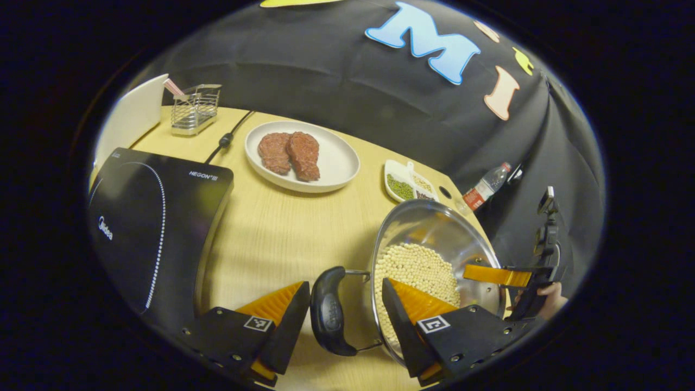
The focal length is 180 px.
The photo places the spot at (270, 202) at a depth of 21.5 centimeters.
From where the picture was taken, the spot at (298, 252) is about 18.5 centimeters away.
Comparing the spot at (373, 189) and the spot at (416, 113), the smaller distance from the camera belongs to the spot at (373, 189).
Measured from the camera, the farther of the spot at (414, 112) and the spot at (346, 309) is the spot at (414, 112).
The estimated depth of the spot at (272, 98) from the camera is 37.3 centimeters.
